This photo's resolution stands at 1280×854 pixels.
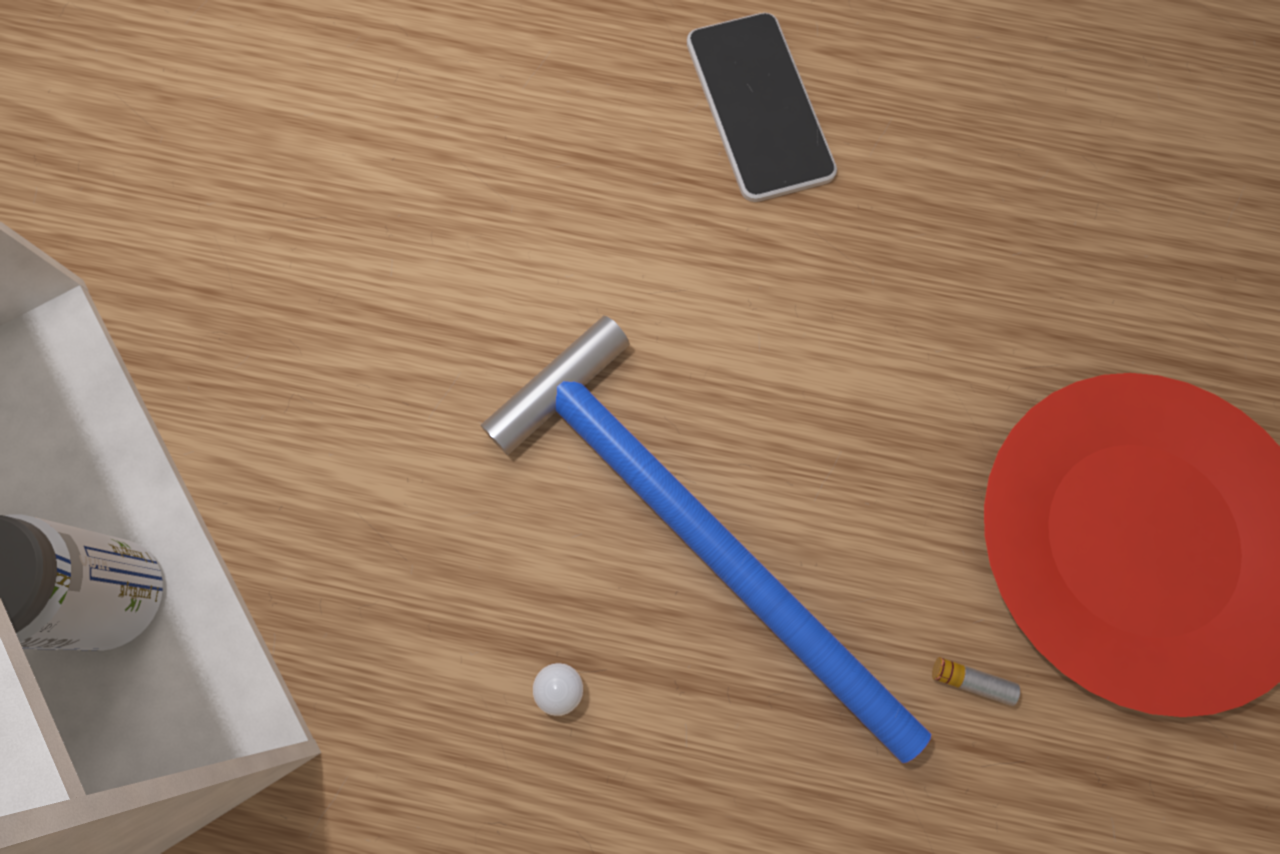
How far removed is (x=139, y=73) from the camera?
2.129ft

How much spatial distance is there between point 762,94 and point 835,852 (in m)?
0.515

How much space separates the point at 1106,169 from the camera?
0.642m

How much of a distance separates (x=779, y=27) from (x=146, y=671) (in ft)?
2.036

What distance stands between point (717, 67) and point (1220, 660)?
52.4 centimetres

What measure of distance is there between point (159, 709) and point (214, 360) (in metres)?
0.225

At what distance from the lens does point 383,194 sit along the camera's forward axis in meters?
0.626

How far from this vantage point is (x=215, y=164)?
0.630 metres

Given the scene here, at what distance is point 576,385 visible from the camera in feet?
1.860

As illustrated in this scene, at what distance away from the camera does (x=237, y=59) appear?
65.3cm

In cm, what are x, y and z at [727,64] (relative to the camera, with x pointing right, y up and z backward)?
(6.5, 27.1, -65.1)

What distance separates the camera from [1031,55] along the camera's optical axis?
0.667 metres

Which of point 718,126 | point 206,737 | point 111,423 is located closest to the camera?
point 206,737

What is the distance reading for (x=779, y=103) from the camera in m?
0.643

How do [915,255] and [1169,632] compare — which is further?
[915,255]

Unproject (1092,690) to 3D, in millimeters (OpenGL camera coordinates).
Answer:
(275, -160, -530)
